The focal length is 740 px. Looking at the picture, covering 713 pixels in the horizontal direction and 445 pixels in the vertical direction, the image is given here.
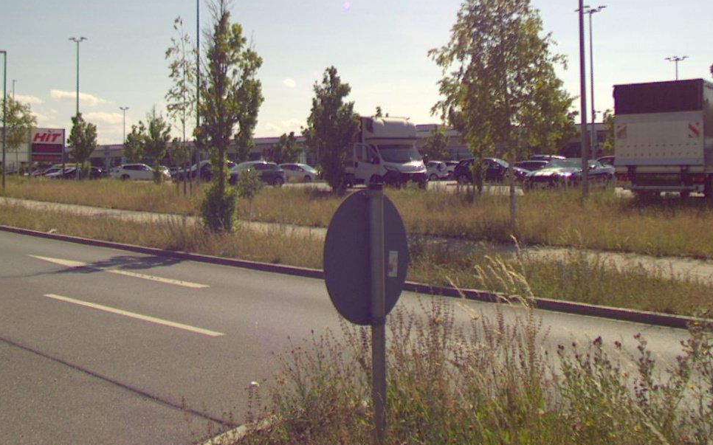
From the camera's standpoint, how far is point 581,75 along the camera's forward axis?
22.9 metres

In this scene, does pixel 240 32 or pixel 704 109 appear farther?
pixel 704 109

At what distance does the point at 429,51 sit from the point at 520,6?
2377 millimetres

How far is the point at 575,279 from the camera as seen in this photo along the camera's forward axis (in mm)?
11006

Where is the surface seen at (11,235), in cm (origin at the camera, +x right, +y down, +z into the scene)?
(-835, 33, 1715)

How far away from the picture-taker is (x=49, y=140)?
58.9 m

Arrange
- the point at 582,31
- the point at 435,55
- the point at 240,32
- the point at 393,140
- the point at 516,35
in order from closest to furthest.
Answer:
the point at 240,32
the point at 516,35
the point at 435,55
the point at 582,31
the point at 393,140

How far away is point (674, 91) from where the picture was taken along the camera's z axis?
69.4ft

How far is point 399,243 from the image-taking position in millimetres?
13104

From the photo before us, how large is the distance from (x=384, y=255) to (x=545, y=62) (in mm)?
7267

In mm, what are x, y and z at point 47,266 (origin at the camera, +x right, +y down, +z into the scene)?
(-4962, 691, 11484)

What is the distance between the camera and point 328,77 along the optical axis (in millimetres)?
29387

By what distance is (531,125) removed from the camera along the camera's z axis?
17102mm

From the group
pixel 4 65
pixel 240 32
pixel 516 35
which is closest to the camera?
pixel 240 32

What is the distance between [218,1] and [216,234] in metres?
4.50

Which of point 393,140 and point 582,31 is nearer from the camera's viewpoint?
point 582,31

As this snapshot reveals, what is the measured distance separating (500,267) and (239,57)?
6701 mm

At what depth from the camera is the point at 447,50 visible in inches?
725

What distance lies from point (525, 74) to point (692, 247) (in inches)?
206

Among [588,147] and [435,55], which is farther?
[588,147]

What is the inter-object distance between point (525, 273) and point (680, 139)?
12859 millimetres

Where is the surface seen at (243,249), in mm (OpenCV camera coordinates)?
(-1962, 453, 12746)

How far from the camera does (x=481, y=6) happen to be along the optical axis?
59.4 feet
